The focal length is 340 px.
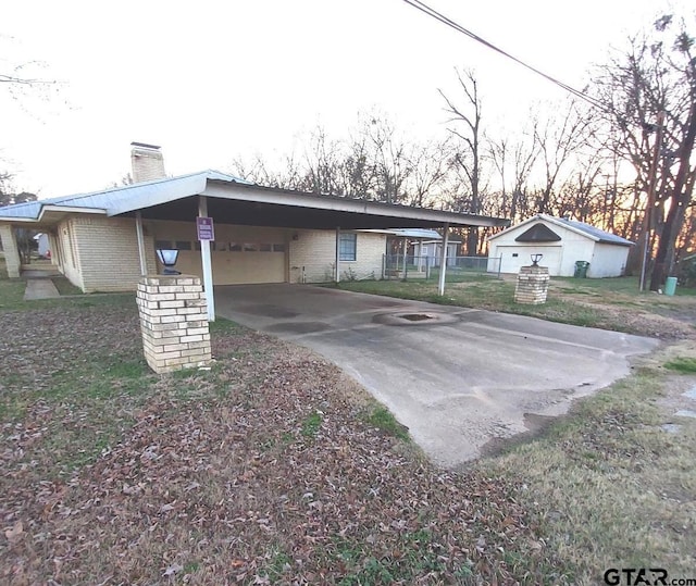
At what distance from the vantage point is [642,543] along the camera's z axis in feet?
6.06

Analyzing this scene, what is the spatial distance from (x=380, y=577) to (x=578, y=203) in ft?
109

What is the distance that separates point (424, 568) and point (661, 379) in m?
4.67

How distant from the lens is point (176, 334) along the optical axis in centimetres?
388

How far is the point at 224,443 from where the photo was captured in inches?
105

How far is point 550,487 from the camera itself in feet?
7.55

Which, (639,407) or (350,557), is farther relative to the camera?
(639,407)

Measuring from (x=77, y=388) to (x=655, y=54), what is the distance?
71.4 feet

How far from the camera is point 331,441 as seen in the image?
2.79m

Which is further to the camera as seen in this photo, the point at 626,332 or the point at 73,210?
the point at 73,210

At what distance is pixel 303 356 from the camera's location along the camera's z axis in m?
4.93

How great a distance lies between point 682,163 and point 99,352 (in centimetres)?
1816

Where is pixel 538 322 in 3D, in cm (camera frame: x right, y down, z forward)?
(446, 69, 783)

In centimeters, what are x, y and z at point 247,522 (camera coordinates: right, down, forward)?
(-58, 133, 194)

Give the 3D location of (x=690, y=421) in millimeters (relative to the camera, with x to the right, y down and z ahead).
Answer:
(3336, 1252, 3270)

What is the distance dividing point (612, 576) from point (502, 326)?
6.08m

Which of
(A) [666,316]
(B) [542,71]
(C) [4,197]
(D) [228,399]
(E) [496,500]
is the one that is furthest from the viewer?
(C) [4,197]

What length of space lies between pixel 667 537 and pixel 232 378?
371 centimetres

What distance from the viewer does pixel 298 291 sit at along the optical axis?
40.7 feet

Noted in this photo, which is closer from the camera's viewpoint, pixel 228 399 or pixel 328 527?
pixel 328 527

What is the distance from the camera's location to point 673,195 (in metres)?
12.4

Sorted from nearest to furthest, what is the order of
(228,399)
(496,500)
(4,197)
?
(496,500)
(228,399)
(4,197)

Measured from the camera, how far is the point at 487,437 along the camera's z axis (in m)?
3.02
